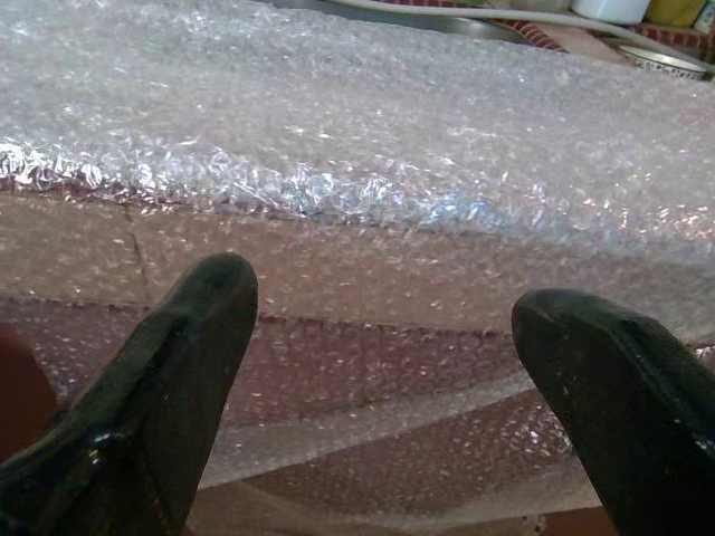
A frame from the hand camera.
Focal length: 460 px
Next: the spot at (606,88) or the spot at (377,193), which is closer to the camera?
spot at (377,193)
Next: the spot at (15,193) or the spot at (421,57), which is closer to the camera?
spot at (15,193)
Next: the spot at (491,223) or the spot at (124,294), which is closer to the camera?
spot at (491,223)
distance camera the spot at (709,222)
(in inches)
7.6
Straight-line distance, the spot at (709,222) to the spot at (606,88) in inches?
4.6
